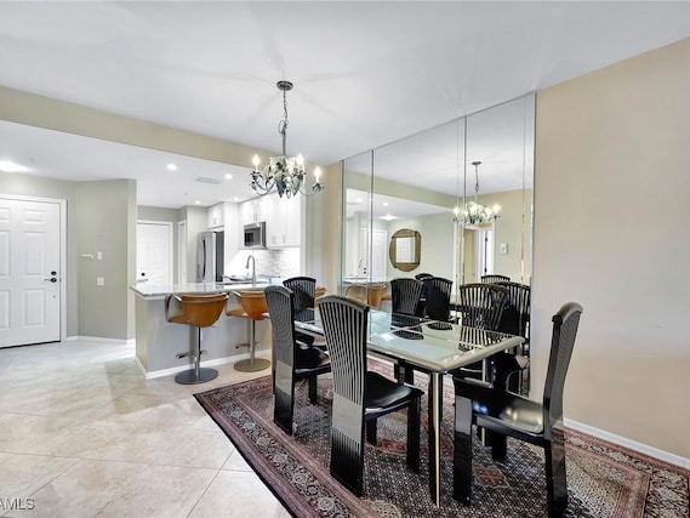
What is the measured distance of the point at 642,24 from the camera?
1966mm

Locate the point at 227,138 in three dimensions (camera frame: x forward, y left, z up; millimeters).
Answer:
(3765, 1382, 1406)

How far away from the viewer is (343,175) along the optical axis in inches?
184

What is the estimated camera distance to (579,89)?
2.50 meters

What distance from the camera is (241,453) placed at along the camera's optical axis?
2113 mm

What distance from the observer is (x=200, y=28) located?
1946mm

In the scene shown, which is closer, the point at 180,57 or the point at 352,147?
the point at 180,57

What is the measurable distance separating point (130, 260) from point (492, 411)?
16.2ft

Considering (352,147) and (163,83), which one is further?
(352,147)

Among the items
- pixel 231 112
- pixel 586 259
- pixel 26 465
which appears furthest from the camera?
pixel 231 112

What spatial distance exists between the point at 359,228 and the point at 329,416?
2631 mm

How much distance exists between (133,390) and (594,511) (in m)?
3.57

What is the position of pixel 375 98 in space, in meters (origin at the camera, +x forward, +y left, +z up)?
(2.84, -0.26, 1.40)

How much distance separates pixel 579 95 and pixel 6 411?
515cm

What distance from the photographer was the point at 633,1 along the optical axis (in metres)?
1.79

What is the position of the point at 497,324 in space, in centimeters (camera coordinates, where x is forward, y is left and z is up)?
(259, -120, -52)

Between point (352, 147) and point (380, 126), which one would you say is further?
point (352, 147)

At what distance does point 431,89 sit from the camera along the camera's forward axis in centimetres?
269

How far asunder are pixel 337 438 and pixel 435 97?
9.02 feet

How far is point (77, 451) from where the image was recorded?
2077 millimetres

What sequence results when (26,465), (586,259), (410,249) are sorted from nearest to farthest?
1. (26,465)
2. (586,259)
3. (410,249)

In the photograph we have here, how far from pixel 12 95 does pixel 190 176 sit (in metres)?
1.97

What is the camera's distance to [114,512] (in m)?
1.60
